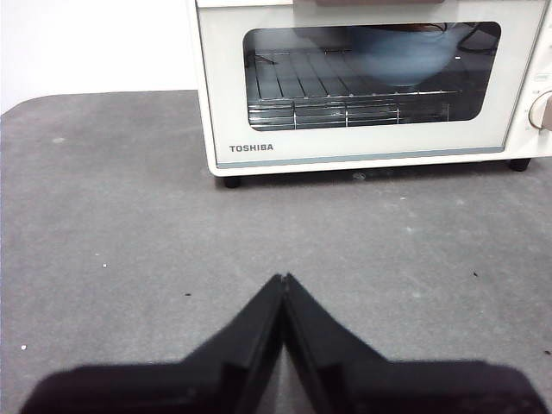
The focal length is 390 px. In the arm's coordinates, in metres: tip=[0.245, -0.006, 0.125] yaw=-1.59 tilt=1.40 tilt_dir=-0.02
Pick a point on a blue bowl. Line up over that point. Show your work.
Blue bowl: pixel (405, 53)
Where the gripper would land: below the picture
Gap right in the picture ≈ 0.104 m
Gap up in the picture ≈ 0.258 m
Picture right, in the arm's axes = (cos(yaw), sin(yaw)) = (cos(-1.59), sin(-1.59)) = (-0.019, -1.000)
Picture up, in the arm's axes = (-sin(yaw), cos(yaw)) = (1.000, -0.019)
Move = gap right × picture right + gap up × picture up = 0.104 × (-0.019, -1.000) + 0.258 × (1.000, -0.019) = (0.256, -0.109) m
Target = tip + move = (0.245, -0.006) + (0.256, -0.109) = (0.501, -0.115) m
Length of the move = √(0.256² + (-0.109)²) = 0.278 m
Already lined up (within 0.02 m)? 0.278 ≥ 0.02, so no
